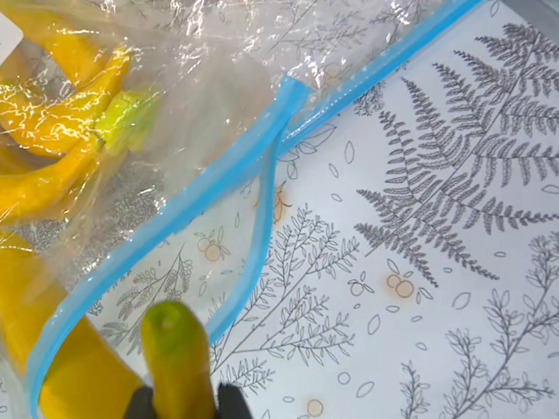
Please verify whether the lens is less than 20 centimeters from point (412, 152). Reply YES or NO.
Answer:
NO.
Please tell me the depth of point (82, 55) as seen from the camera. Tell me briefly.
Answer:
It's roughly 25.5 centimeters from the lens.
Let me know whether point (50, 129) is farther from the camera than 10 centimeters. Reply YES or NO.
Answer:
YES.
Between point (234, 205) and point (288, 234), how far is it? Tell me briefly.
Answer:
Around 3.6 centimeters, point to point.
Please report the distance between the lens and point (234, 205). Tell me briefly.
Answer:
Approximately 27.3 centimeters.
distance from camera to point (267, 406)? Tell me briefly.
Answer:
I'd estimate 26.0 centimeters.
